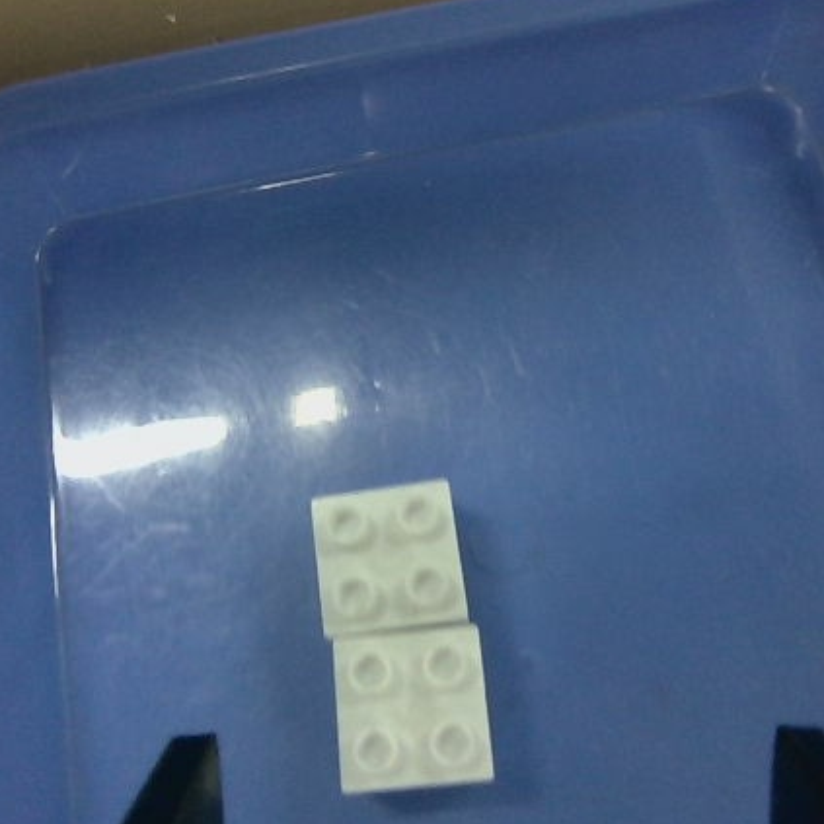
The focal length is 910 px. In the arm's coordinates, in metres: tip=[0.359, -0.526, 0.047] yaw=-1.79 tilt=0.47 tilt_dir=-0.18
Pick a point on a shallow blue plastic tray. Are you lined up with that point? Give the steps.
Shallow blue plastic tray: at (657, 256)
Where the gripper would land: (486, 755)
Offset right in the picture: about 0.051 m
Offset up in the picture: about 0.126 m
Picture right, in the arm's axes = (cos(yaw), sin(yaw)) = (cos(-1.79), sin(-1.79)) = (-0.217, -0.976)
Picture up, in the arm's axes = (-sin(yaw), cos(yaw)) = (0.976, -0.217)
Move = offset right * picture right + offset up * picture up = 0.051 * (-0.217, -0.976) + 0.126 * (0.976, -0.217) = (0.112, -0.077) m
Goal = tip + move = (0.359, -0.526) + (0.112, -0.077) = (0.471, -0.603) m
Length of the move = sqrt(0.112^2 + (-0.077)^2) = 0.136 m
Lined up (within 0.02 m)? 0.136 >= 0.02, so no
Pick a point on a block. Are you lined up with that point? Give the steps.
Block: at (410, 688)
Where the gripper would land: (486, 755)
Offset right in the picture: about -0.015 m
Offset up in the picture: about 0.014 m
Picture right, in the arm's axes = (cos(yaw), sin(yaw)) = (cos(-1.79), sin(-1.79)) = (-0.217, -0.976)
Picture up, in the arm's axes = (-sin(yaw), cos(yaw)) = (0.976, -0.217)
Move = offset right * picture right + offset up * picture up = -0.015 * (-0.217, -0.976) + 0.014 * (0.976, -0.217) = (0.017, 0.012) m
Goal = tip + move = (0.359, -0.526) + (0.017, 0.012) = (0.376, -0.514) m
Length of the move = sqrt(0.017^2 + 0.012^2) = 0.021 m
Lined up (within 0.02 m)? 0.021 >= 0.02, so no
